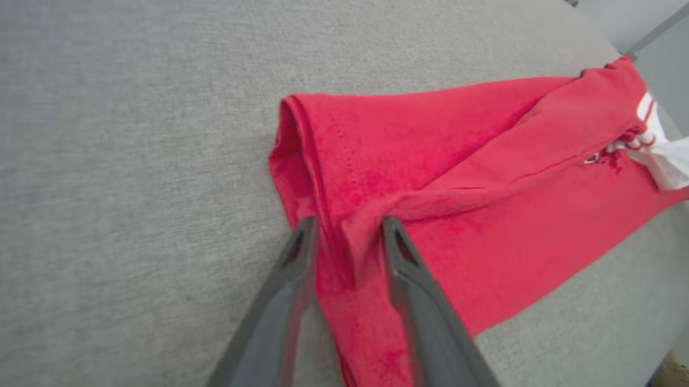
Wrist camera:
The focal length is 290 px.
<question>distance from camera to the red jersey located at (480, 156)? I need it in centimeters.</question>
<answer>14.5 centimeters</answer>
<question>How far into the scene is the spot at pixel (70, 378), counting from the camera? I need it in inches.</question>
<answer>3.4 inches</answer>
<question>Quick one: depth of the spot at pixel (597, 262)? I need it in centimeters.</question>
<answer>19.4 centimeters</answer>
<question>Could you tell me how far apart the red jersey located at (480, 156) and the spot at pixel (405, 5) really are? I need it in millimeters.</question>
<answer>157 millimeters</answer>
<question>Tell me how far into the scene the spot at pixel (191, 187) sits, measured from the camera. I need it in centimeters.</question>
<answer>11.6 centimeters</answer>
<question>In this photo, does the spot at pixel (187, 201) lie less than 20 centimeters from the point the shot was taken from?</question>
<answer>yes</answer>
